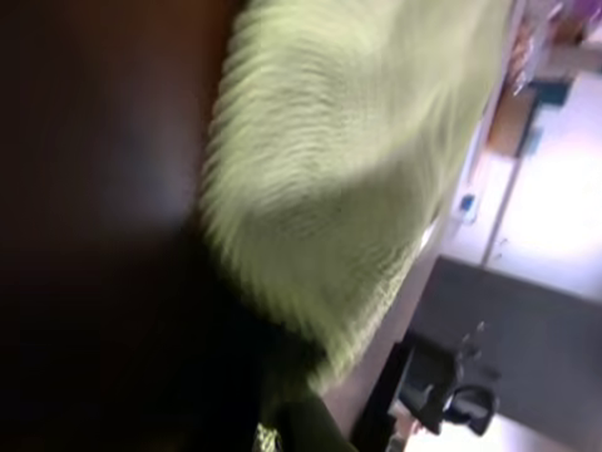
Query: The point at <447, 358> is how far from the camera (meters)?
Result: 1.74m
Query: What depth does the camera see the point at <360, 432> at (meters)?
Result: 0.38m
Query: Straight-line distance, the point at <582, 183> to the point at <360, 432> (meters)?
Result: 3.37m
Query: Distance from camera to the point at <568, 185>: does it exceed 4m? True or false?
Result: false
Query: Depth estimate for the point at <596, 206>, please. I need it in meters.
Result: 3.08m
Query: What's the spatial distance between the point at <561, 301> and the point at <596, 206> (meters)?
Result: 0.74m
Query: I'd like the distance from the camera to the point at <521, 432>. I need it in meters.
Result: 3.29m
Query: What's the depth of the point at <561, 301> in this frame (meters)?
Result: 3.23m
